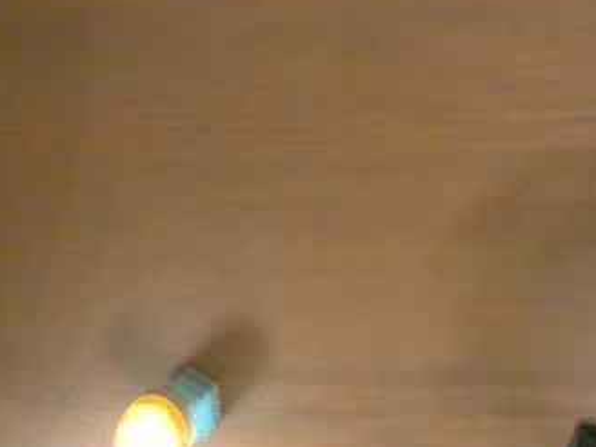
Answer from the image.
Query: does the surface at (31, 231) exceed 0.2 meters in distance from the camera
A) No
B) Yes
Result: B
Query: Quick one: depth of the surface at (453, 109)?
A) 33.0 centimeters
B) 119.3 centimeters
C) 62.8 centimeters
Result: A
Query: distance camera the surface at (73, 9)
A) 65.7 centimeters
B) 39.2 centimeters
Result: B
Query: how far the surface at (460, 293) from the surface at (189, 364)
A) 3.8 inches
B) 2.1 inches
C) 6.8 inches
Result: C
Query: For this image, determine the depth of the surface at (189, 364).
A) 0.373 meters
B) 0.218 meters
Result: A
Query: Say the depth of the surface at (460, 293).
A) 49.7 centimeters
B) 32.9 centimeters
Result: B
